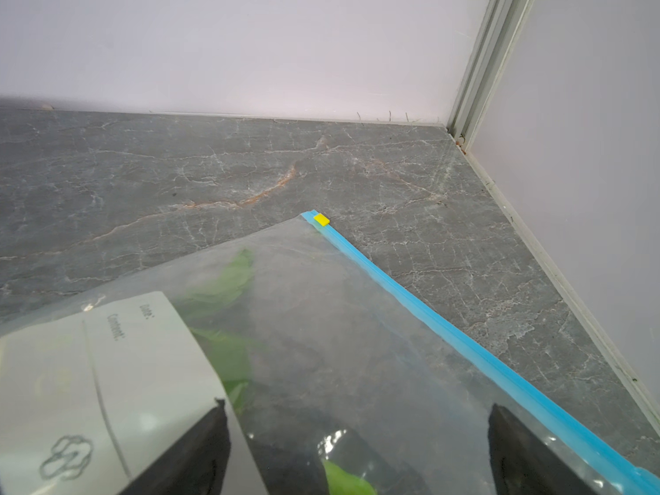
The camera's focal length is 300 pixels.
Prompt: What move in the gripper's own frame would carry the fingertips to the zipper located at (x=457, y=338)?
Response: Right by 7.4 centimetres, then down by 5.9 centimetres, then forward by 10.3 centimetres.

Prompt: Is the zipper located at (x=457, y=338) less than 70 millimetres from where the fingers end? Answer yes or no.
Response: No.

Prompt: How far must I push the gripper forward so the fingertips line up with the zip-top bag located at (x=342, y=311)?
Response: 11.3 centimetres.

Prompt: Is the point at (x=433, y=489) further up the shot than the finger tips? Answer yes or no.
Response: No.

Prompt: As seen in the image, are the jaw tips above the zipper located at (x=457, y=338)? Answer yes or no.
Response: No.

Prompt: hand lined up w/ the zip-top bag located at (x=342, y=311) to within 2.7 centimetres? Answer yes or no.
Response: No.

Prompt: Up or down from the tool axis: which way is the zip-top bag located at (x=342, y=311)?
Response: Down.

